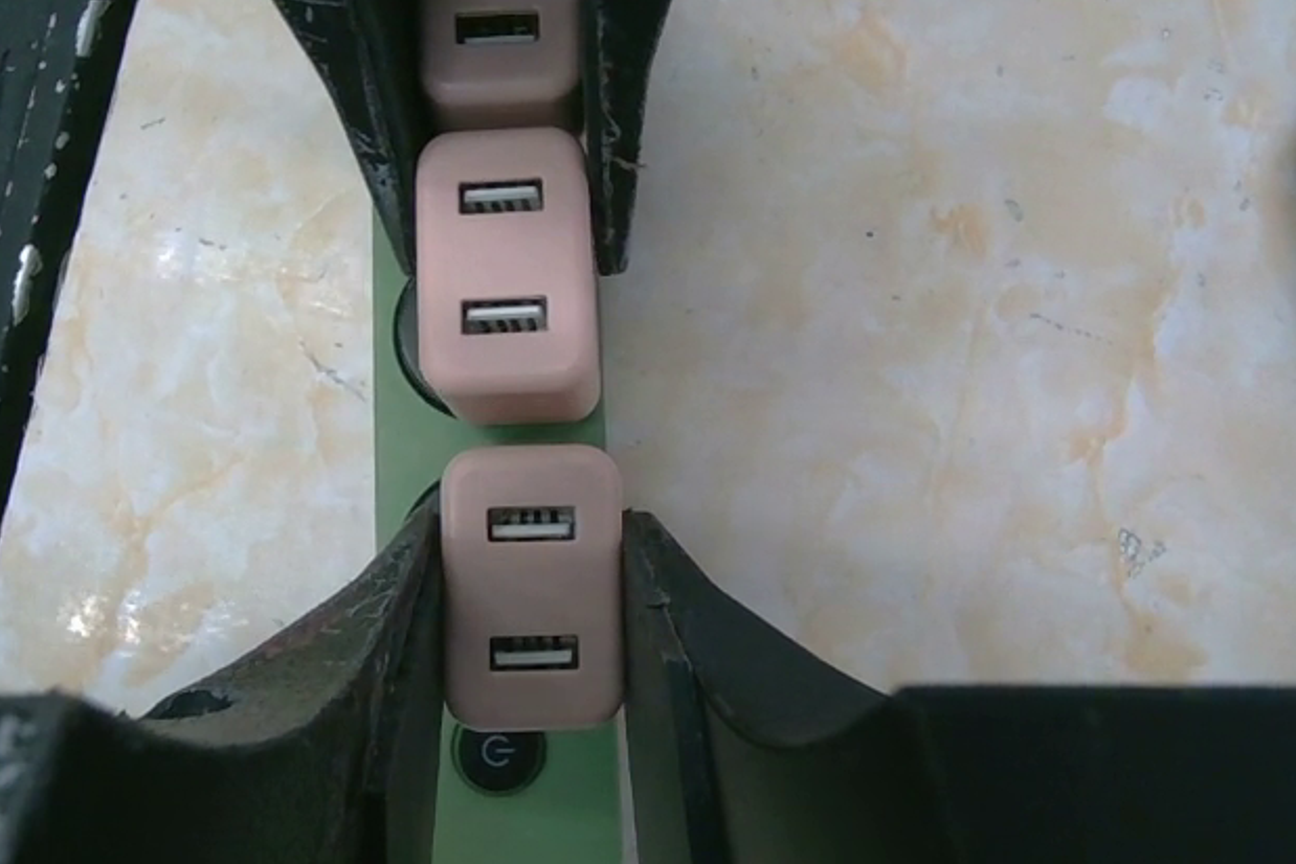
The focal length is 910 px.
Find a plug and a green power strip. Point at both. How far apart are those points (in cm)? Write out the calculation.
Plug: pixel (526, 496), depth ≈ 12.7 cm
Green power strip: pixel (526, 844), depth ≈ 17.3 cm
Difference across the image ≈ 7.1 cm
Depth difference = 17.3 − 12.7 = 4.6 cm
Total distance = √(difference across the image² + depth difference²) = √(7.1² + 4.6²) = 8.5 cm
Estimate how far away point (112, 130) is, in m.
0.216
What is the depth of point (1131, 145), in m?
0.221
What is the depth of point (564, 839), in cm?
17.4
